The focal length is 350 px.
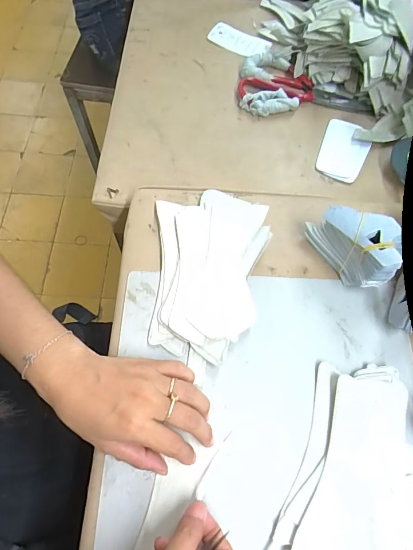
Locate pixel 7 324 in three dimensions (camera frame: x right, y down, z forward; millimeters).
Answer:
(-169, 42, 293)

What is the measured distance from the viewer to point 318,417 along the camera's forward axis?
327 mm

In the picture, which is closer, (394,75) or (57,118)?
(394,75)

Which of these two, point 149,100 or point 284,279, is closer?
point 284,279

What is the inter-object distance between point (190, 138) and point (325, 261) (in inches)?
10.15

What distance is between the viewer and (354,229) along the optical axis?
0.335m

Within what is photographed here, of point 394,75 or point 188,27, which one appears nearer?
point 394,75

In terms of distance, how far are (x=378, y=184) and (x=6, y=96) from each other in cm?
161.6

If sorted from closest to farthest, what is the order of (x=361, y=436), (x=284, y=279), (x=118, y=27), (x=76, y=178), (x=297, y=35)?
(x=361, y=436), (x=284, y=279), (x=297, y=35), (x=118, y=27), (x=76, y=178)

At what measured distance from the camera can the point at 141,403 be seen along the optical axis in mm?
278

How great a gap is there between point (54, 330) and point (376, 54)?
547mm

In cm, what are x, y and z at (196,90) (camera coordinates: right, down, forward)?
(-1.5, -28.6, 53.4)

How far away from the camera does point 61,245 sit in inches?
48.38

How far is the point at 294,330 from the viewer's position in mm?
363

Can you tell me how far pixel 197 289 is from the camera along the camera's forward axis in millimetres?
361

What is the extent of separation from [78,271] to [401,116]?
3.403ft

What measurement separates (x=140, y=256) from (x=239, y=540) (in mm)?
282

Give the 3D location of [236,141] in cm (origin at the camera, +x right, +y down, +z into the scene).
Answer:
(4.3, -19.3, 50.0)

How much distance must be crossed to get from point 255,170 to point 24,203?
1.120 meters

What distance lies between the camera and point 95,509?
29.8 centimetres

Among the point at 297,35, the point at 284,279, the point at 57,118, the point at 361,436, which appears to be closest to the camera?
the point at 361,436

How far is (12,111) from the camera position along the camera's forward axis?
1464mm

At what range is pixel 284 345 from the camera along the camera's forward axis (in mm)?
356
